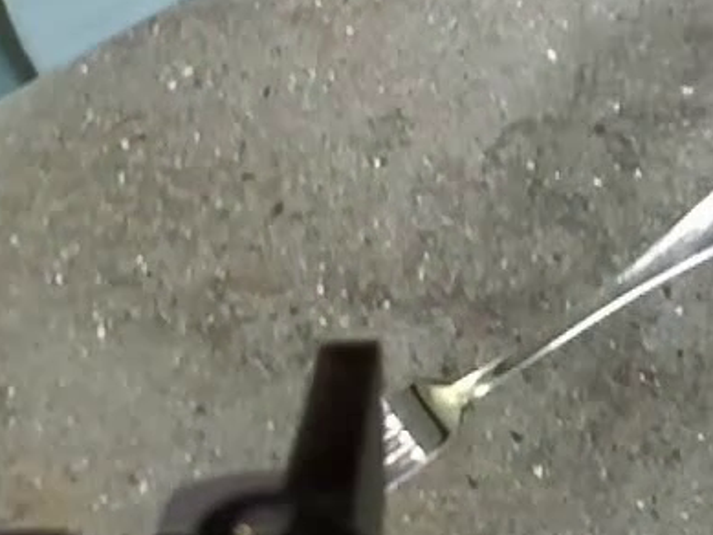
whats closer to the camera the point at (x=26, y=449) or the silver fork at (x=625, y=294)
Answer: The silver fork at (x=625, y=294)
Depth reading at the point at (x=121, y=257)? (in cm)
Answer: About 43.9 cm
quick q: the point at (x=616, y=189) under 90 cm from the cam? Return a boolean.
Answer: True
I want to know how far the point at (x=640, y=290) is from the camera. (in cm)
Answer: About 38.3 cm
